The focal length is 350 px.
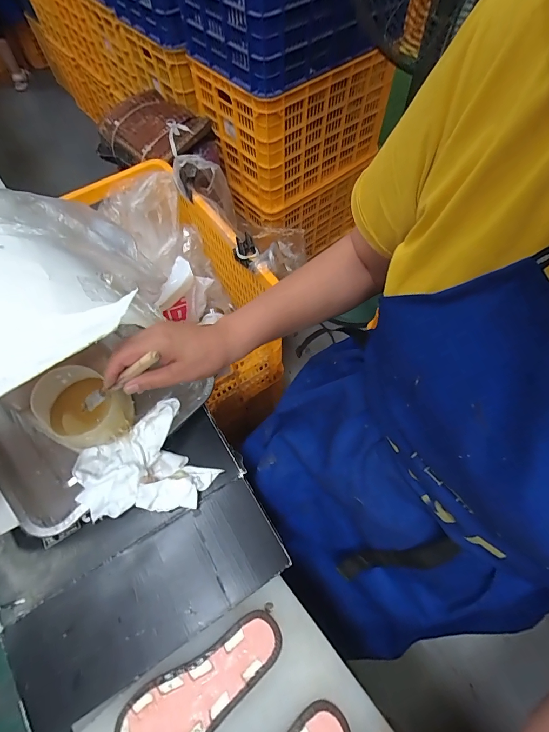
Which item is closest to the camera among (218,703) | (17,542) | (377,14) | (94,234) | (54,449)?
(218,703)

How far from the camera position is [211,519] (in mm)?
432

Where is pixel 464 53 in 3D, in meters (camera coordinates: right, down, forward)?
(0.117, -0.193, 0.217)

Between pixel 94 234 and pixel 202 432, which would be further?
pixel 94 234

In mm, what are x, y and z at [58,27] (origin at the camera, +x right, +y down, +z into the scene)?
(-1209, -1896, 1970)

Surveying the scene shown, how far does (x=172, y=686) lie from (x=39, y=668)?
0.144 m

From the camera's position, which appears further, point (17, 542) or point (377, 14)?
point (377, 14)

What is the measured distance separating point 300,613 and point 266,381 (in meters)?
0.703

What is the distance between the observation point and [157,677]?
0.363 m

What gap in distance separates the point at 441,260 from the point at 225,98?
1210mm

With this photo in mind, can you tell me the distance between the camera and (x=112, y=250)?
57.9 centimetres

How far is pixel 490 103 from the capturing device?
0.675 feet

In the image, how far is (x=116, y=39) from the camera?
57.91 inches

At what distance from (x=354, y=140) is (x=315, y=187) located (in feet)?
0.726

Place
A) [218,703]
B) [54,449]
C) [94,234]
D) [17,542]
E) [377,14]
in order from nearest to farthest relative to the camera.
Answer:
[218,703], [17,542], [54,449], [94,234], [377,14]

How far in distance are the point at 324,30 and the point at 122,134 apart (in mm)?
706

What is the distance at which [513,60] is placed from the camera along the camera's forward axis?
0.193 meters

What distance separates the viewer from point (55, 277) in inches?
16.74

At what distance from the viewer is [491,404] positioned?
221 millimetres

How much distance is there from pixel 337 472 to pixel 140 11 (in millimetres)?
1586

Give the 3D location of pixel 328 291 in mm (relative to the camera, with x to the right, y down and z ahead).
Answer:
(65, -91, 426)

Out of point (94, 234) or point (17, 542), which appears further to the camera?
point (94, 234)

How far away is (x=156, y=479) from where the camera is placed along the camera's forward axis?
441 millimetres
